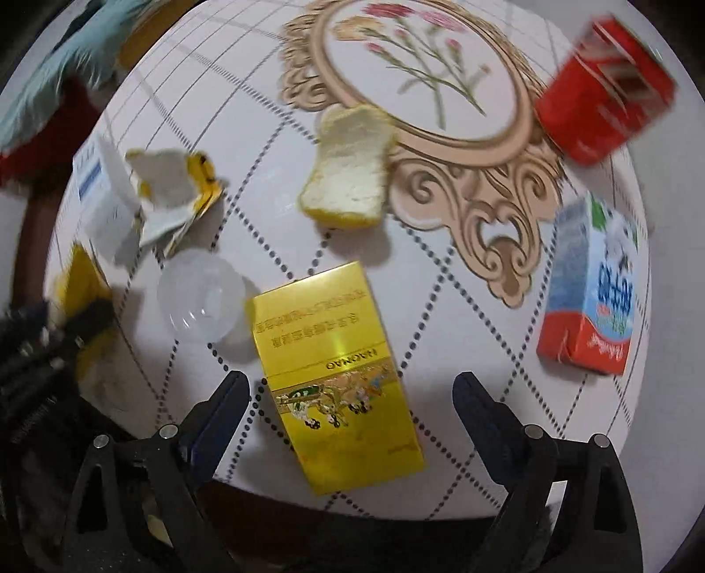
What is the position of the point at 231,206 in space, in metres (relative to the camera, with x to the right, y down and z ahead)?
(-0.074, -0.057, 0.151)

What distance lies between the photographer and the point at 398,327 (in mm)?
140

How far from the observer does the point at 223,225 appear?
5.91 inches

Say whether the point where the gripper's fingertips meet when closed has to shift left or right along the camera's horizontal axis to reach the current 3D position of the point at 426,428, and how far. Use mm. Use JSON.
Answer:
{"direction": "right", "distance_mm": 41}

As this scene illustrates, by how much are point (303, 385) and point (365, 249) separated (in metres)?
0.08

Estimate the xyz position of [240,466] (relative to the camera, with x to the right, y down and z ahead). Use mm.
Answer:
(-71, 109, 142)

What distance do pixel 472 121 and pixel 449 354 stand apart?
157 millimetres

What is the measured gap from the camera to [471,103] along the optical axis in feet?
0.48

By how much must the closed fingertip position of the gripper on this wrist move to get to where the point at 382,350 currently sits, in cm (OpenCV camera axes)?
(1.4, -1.2, 0.1)

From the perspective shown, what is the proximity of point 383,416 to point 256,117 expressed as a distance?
0.691ft

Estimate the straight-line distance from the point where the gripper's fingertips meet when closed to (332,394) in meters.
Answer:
0.01

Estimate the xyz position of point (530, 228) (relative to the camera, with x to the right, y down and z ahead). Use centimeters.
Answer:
(11.2, -4.4, 13.9)

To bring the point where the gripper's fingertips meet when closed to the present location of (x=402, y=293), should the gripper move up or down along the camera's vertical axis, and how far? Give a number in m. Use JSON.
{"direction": "up", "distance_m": 0.039}

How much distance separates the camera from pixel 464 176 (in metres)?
0.14

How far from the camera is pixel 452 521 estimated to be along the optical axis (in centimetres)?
13.0

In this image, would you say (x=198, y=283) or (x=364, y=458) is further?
(x=198, y=283)

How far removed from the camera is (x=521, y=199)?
0.463 ft

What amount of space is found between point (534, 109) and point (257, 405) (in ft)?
0.98

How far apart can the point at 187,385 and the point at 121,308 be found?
8.5 centimetres

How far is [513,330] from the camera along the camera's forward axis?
0.14 meters

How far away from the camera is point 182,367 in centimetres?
14.6

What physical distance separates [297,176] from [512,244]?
13.5cm

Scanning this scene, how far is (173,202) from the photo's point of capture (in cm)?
15.2

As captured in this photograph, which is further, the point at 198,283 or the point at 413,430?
the point at 198,283
